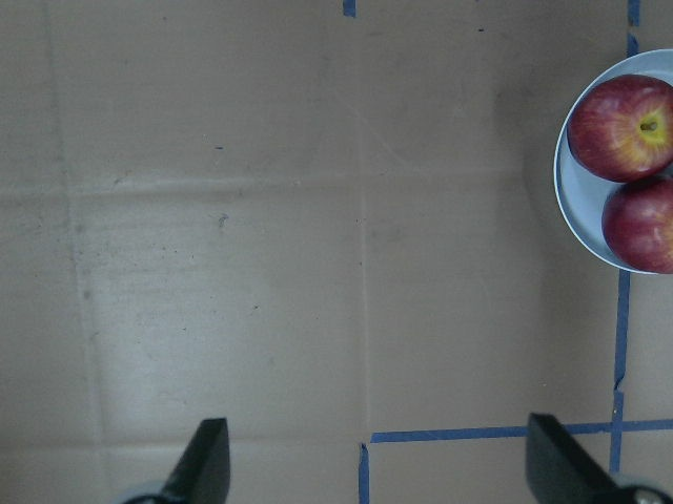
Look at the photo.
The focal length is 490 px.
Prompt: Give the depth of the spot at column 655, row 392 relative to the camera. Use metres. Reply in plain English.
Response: Maybe 0.445 metres.

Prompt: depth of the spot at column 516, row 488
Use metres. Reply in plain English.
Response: Approximately 0.456 metres.

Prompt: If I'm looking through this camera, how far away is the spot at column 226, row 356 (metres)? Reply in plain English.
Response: It's 0.435 metres away.

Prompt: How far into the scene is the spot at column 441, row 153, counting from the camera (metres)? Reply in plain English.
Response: 0.414 metres.

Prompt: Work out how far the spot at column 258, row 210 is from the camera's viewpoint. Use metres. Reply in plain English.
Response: Depth: 0.418 metres.

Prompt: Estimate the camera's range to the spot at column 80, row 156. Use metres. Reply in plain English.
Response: The camera is 0.410 metres from the spot at column 80, row 156.

